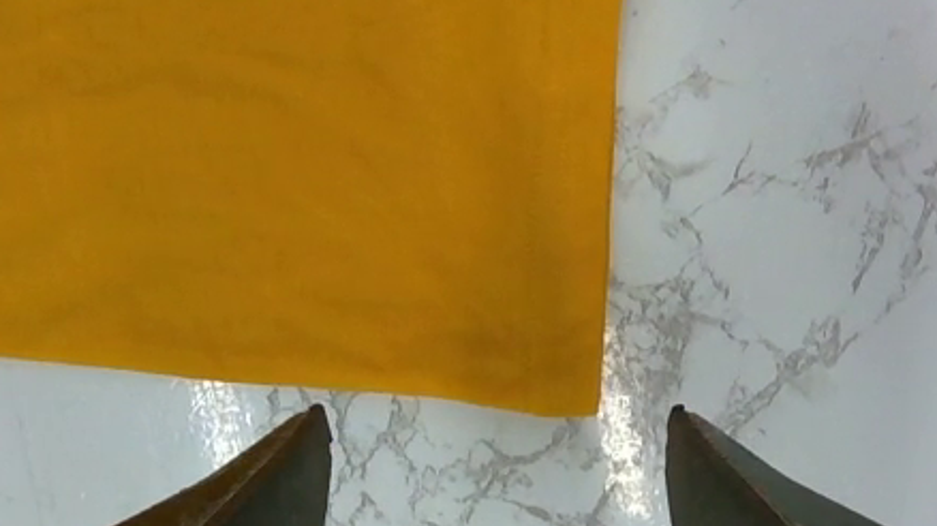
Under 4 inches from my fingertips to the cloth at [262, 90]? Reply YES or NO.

NO

